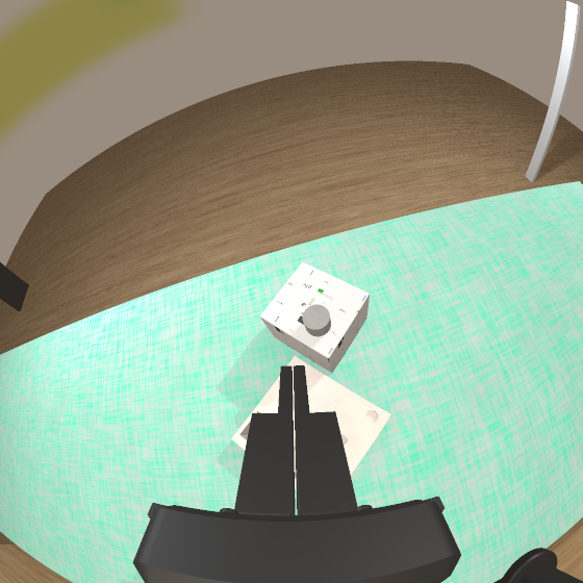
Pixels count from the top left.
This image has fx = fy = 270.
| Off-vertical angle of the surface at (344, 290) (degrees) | 90 |
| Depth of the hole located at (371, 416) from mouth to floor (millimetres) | 5 |
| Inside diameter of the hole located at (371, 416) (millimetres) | 14 |
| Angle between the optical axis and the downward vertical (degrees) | 33 |
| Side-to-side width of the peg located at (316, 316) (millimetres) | 28 |
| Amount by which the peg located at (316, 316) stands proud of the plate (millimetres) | 19 |
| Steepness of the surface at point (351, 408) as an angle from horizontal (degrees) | 0 |
